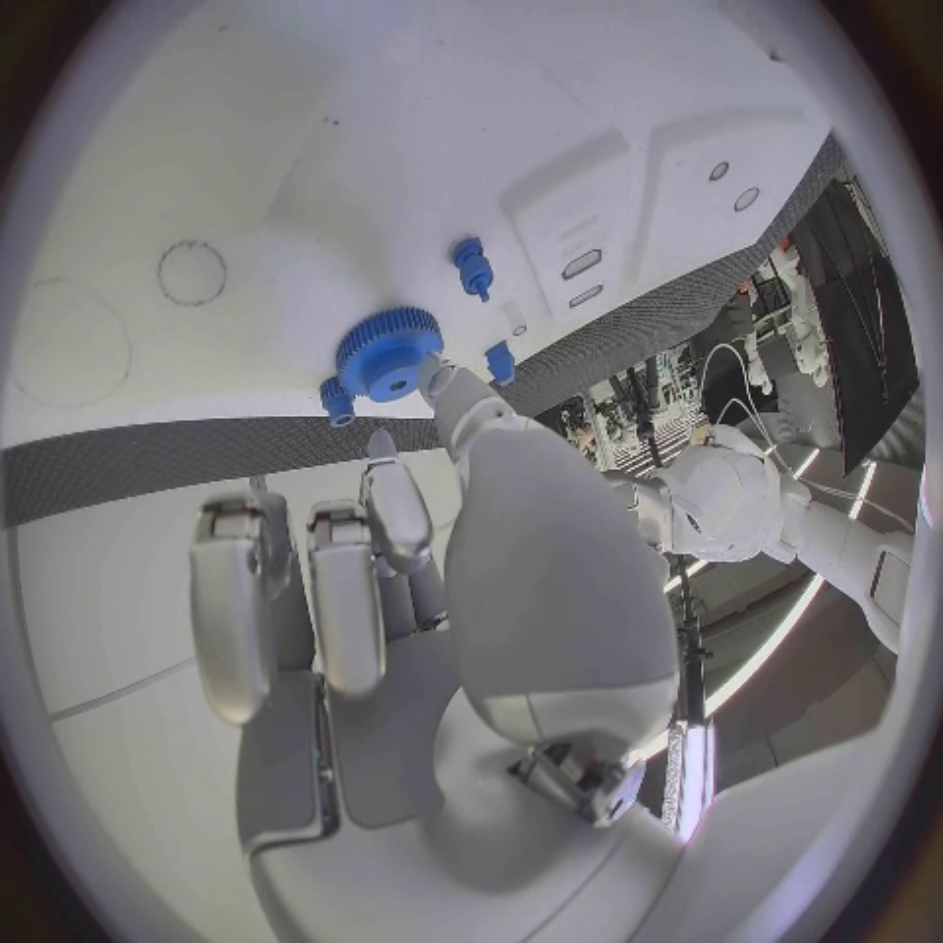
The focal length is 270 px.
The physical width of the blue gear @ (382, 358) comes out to 2 inches.
